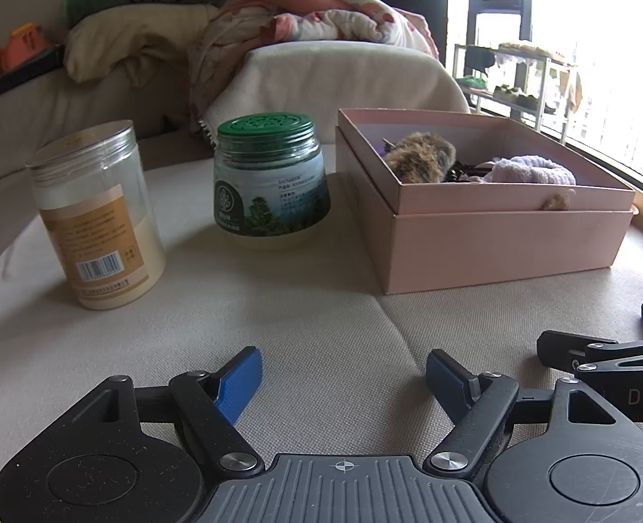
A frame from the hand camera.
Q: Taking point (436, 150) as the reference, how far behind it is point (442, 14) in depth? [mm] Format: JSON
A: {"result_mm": 577}
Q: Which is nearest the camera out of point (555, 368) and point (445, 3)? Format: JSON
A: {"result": "point (555, 368)"}
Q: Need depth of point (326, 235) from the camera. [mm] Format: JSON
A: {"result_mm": 251}
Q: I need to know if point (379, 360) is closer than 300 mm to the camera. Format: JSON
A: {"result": true}
